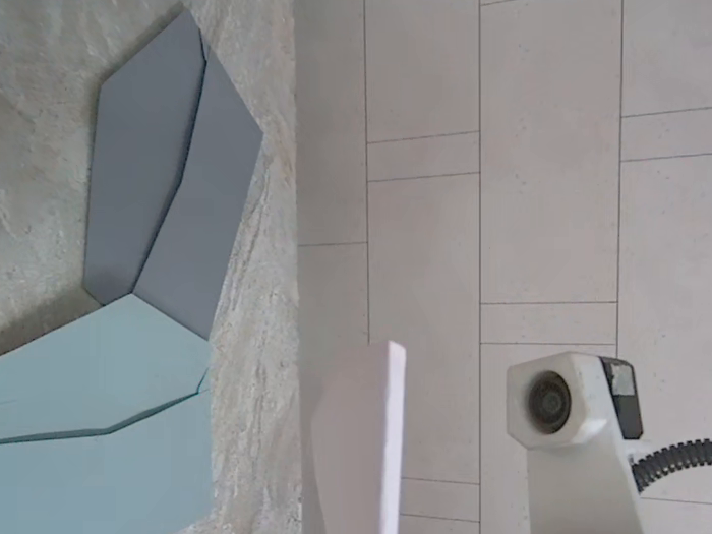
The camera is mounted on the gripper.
Seen from the camera, of the spot at pixel 41,229 and the spot at pixel 421,419 the further one is the spot at pixel 421,419.
The distance from the camera to the spot at pixel 424,150 is 28 inches.
In the depth comparison of the spot at pixel 78,76 and the spot at pixel 250,21, the closer one is the spot at pixel 78,76.
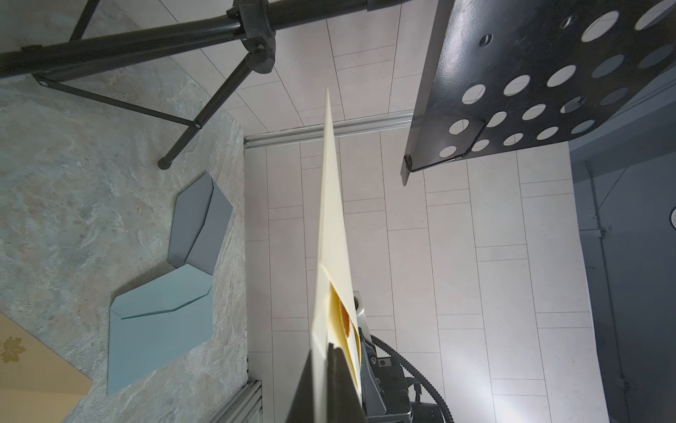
Seen from the camera, of the spot at pixel 469,88 and the spot at pixel 295,222 the further one is the spot at pixel 295,222.
The distance from the camera to the spot at pixel 307,308 is 29 inches.
In the depth comparison of the spot at pixel 555,408 and the spot at pixel 330,343, the closer one is the spot at pixel 330,343.
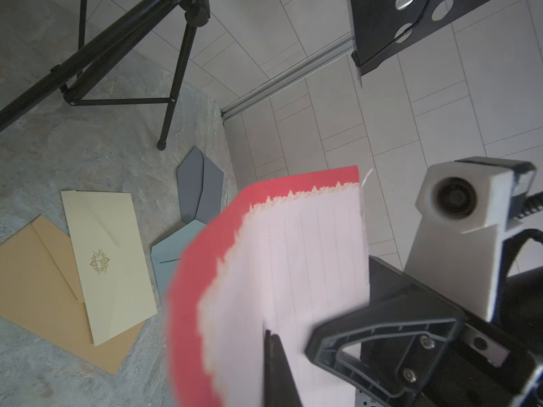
Seen from the camera, of the spot at pixel 24,123 and the spot at pixel 419,281 the further one is the spot at pixel 24,123.
The distance from the camera to the spot at pixel 420,243 is 6 inches.
In the depth comparison of the spot at pixel 353,212 and the spot at pixel 295,98, the closer one is the spot at pixel 353,212.
